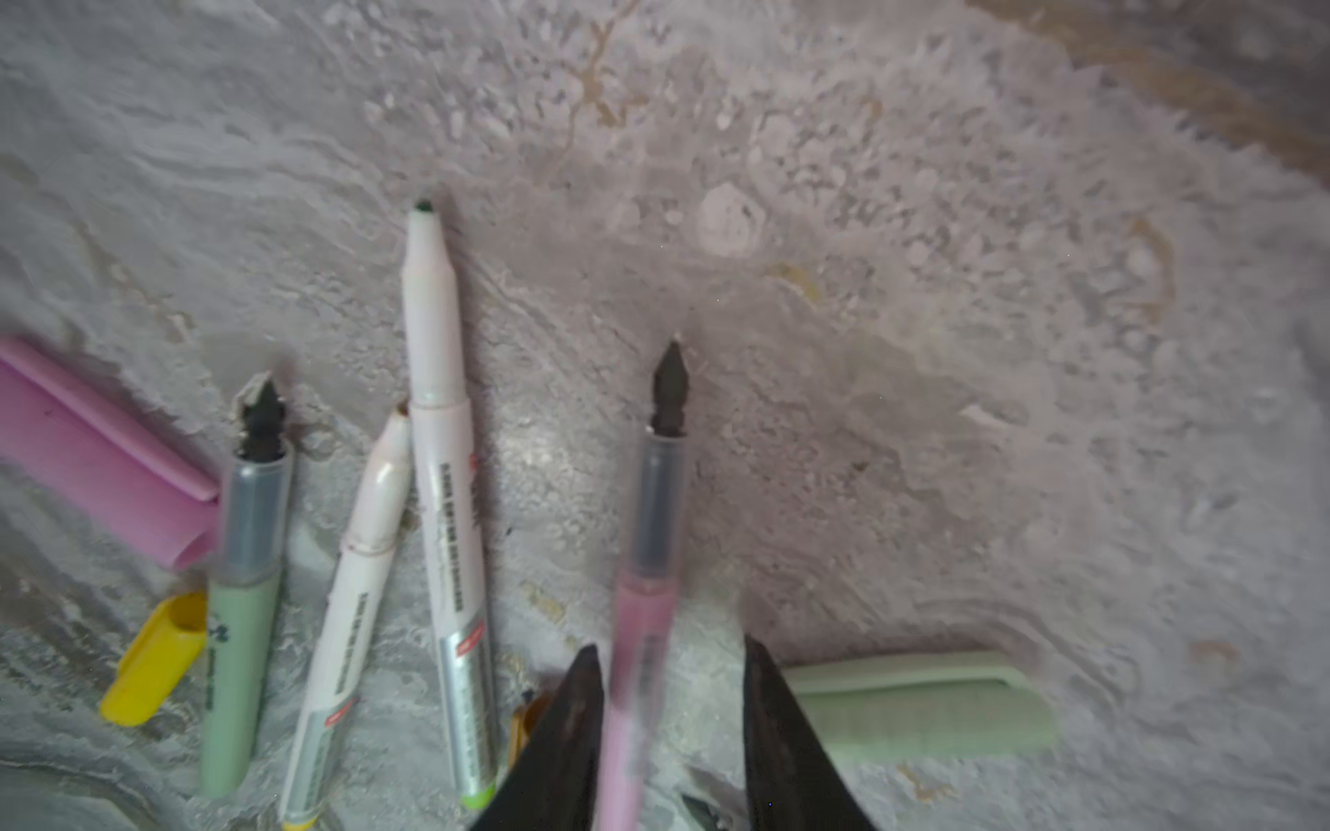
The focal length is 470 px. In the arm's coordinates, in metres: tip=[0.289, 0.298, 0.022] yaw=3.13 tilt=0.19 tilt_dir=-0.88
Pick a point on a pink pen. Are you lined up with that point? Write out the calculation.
Pink pen: at (652, 548)
Going straight down, the gripper lands at: (664, 668)
Gap right in the image ≈ -0.002 m
Gap up in the image ≈ 0.026 m
Image right, in the arm's axes = (cos(yaw), sin(yaw)) = (cos(3.13), sin(3.13)) = (-1.000, 0.012)
Image up, in the arm's axes = (-sin(yaw), cos(yaw)) = (-0.012, -1.000)
Move = gap right × image right + gap up × image up = -0.002 × (-1.000, 0.012) + 0.026 × (-0.012, -1.000) = (0.002, -0.026) m
Target = tip + move = (0.289, 0.298) + (0.002, -0.026) = (0.291, 0.272) m
Length of the move = √(0.002² + (-0.026)²) = 0.026 m
Lined up (within 0.02 m)? 0.026 ≥ 0.02, so no
